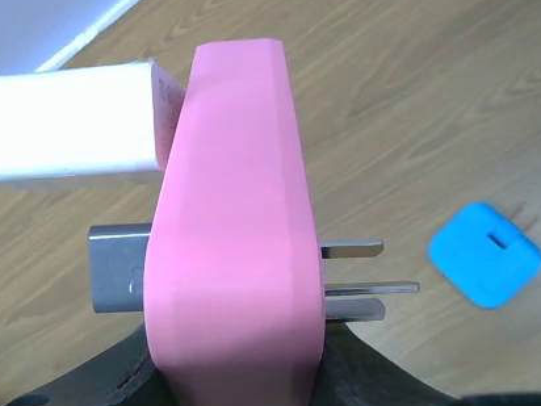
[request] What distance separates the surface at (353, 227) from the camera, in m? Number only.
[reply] 0.415
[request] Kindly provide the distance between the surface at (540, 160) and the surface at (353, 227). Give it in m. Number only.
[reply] 0.142
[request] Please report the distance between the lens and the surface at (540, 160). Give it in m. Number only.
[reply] 0.368
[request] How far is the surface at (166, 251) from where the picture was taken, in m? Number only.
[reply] 0.096
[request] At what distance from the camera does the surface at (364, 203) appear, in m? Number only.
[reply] 0.415
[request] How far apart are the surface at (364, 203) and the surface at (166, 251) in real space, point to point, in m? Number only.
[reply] 0.333
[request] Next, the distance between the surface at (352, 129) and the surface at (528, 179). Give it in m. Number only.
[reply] 0.138
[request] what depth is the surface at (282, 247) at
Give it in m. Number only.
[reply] 0.097
